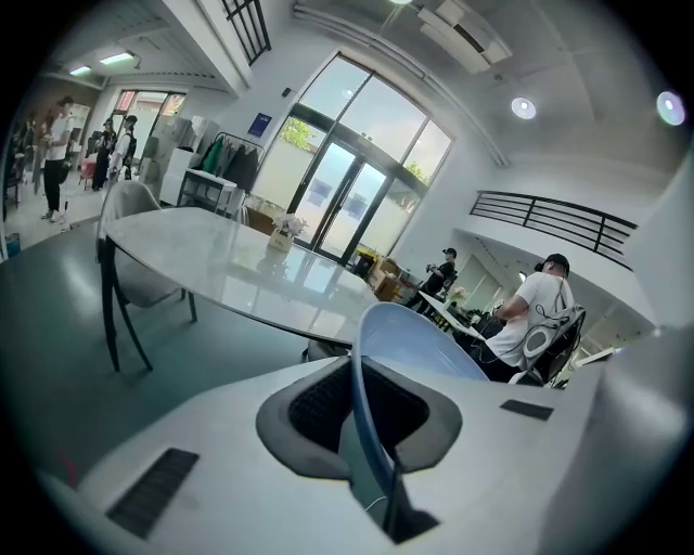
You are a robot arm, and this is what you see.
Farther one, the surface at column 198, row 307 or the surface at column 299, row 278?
the surface at column 198, row 307
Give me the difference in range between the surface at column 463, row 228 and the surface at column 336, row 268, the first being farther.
around 259 cm
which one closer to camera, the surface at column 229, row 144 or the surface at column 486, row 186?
the surface at column 229, row 144
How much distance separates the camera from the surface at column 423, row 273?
around 415 cm
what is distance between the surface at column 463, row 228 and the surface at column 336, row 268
around 414 cm
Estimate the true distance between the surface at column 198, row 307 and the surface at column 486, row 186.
around 610 cm
